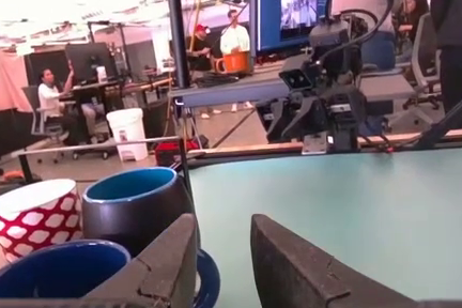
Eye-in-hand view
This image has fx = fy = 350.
Input: What's the approach distance from the fingertips to the red-dotted mug at column 34, row 213? Measure in cm.
Output: 17
Input: need to line the fingers up with the red-dotted mug at column 34, row 213, which way, left or right?
Output: left
